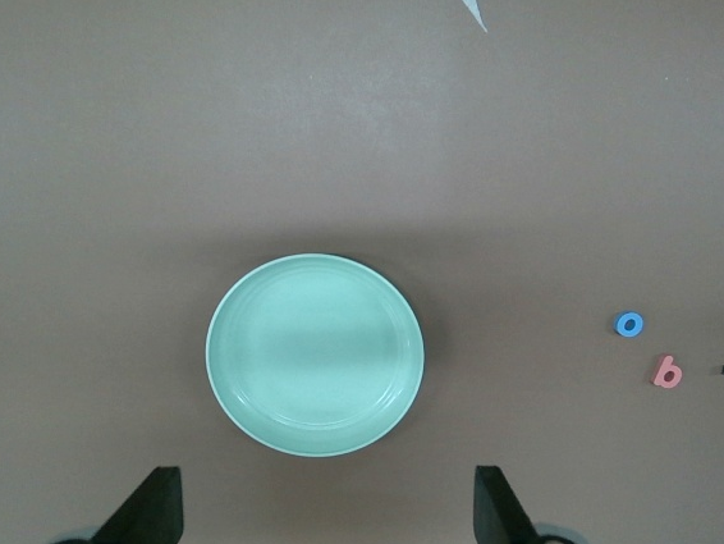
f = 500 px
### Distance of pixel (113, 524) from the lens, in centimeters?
That's 11.4 cm.

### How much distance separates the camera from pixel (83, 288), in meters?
Maybe 0.457 m.

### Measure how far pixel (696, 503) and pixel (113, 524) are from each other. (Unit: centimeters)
Close to 61.3 cm.

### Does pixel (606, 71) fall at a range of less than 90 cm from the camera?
Yes.

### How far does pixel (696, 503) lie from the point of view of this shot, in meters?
Pixel (696, 503) sits about 0.520 m away.

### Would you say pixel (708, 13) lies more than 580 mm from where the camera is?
No.

